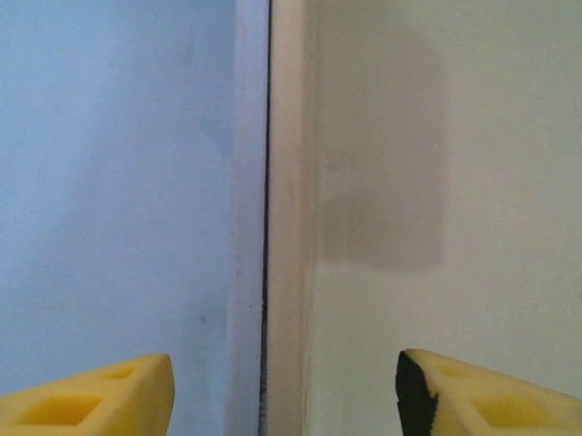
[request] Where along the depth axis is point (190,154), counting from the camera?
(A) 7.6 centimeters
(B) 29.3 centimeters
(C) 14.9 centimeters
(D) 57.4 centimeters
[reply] (C)
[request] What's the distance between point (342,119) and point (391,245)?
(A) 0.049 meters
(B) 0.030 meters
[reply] (A)
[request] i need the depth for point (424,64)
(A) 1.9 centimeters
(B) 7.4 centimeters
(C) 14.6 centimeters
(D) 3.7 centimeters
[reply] (C)
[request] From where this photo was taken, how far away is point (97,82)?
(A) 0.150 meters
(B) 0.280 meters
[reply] (A)
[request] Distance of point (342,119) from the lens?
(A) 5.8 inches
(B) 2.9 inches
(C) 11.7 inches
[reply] (A)
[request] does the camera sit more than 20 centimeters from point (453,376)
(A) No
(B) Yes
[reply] (A)
